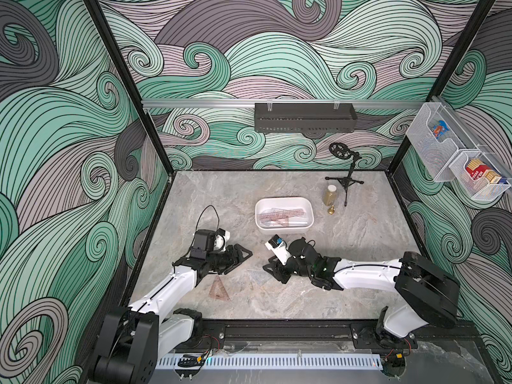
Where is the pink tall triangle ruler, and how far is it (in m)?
(283, 222), 1.026 m
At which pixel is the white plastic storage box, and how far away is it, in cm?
(280, 215), 103.9 cm
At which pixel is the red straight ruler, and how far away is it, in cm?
(275, 214), 104.6 cm
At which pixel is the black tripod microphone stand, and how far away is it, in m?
(342, 151), 0.985 m
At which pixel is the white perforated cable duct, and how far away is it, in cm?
(356, 359), 71.1 cm
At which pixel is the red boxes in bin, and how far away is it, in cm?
(478, 171), 67.1 cm
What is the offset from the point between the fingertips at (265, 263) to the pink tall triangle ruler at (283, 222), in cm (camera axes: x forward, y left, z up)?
20.1, -7.5, 11.9
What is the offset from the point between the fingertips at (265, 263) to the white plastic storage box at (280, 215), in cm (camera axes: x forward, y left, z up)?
21.4, -6.2, 14.7
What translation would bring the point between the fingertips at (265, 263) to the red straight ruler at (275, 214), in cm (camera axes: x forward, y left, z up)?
22.1, -3.7, 15.2
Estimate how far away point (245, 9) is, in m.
0.74
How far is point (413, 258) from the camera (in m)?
0.48
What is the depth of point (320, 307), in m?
0.81
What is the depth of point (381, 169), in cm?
126.8
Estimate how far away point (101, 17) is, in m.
0.74
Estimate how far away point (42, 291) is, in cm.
57.0
